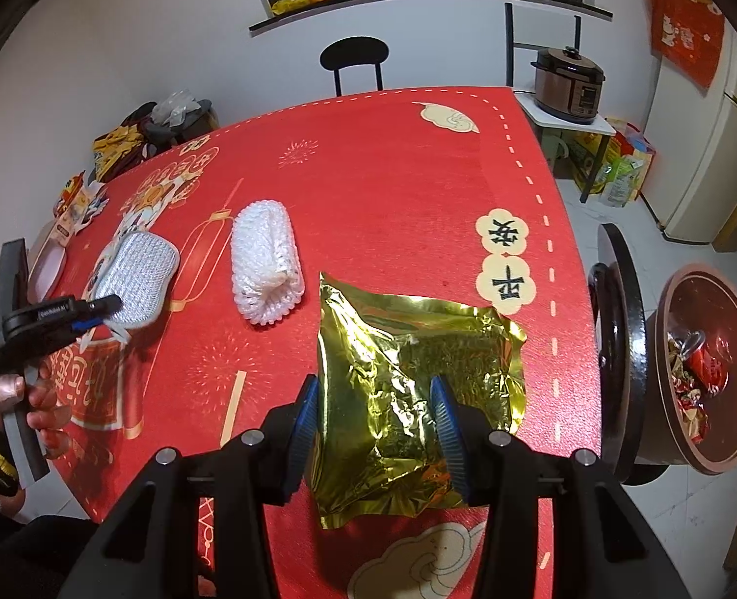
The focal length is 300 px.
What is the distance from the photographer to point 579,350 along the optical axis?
0.19m

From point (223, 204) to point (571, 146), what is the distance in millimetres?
1536

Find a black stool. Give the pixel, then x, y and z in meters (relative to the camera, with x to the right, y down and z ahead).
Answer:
(356, 61), at (-0.045, -0.808, 0.787)

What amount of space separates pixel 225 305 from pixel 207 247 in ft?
0.37

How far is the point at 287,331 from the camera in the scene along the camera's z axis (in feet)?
0.84

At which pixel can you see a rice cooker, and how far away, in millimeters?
(569, 85), 663 millimeters

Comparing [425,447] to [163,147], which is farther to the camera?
[163,147]

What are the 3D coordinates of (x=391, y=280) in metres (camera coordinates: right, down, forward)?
(0.020, -0.016, 0.256)

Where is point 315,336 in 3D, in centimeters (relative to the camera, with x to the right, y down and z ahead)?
(-4.4, 3.0, 24.6)

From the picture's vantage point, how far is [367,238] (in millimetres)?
288

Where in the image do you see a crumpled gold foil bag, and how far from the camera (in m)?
(410,384), 0.115 m

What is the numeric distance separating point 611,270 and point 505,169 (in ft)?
0.56

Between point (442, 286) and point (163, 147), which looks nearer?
point (442, 286)

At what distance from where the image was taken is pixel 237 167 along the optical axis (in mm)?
438

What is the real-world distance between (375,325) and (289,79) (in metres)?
1.41

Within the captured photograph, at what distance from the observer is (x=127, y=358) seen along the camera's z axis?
0.29 metres

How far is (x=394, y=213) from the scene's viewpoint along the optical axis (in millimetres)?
296

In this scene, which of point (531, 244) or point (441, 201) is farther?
point (441, 201)

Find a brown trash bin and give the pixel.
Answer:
[709, 370]

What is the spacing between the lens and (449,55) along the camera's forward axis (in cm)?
94.5

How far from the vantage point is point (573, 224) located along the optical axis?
3.548 feet
